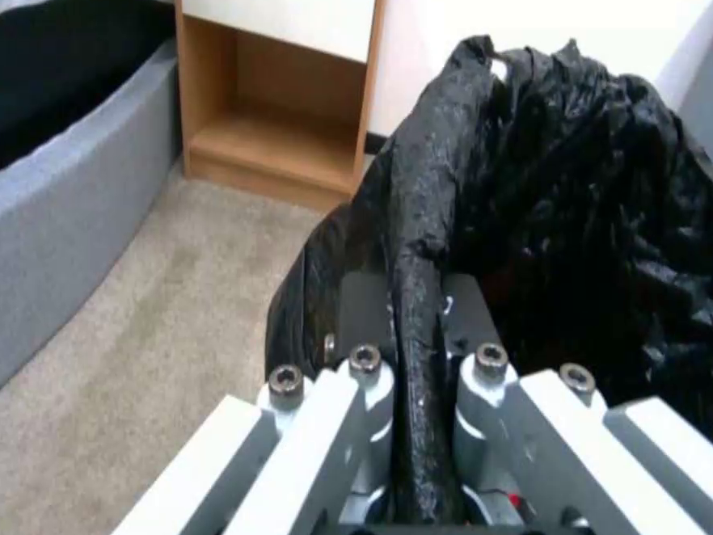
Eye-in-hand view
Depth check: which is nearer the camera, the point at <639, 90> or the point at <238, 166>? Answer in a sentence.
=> Of the point at <639, 90> and the point at <238, 166>, the one in front from the camera's view is the point at <639, 90>.
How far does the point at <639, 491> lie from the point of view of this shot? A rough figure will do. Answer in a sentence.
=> The camera is separated from the point at <639, 491> by 6 cm.
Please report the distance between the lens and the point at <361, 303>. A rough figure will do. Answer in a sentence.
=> The point at <361, 303> sits 11 cm from the camera.
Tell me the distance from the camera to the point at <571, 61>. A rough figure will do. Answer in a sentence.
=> The z-distance from the camera to the point at <571, 61> is 18 cm.
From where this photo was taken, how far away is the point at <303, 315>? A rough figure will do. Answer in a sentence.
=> The point at <303, 315> lies at roughly 14 cm from the camera.
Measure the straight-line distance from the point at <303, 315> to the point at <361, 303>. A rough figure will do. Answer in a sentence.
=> The real-world distance between the point at <303, 315> and the point at <361, 303> is approximately 4 cm.
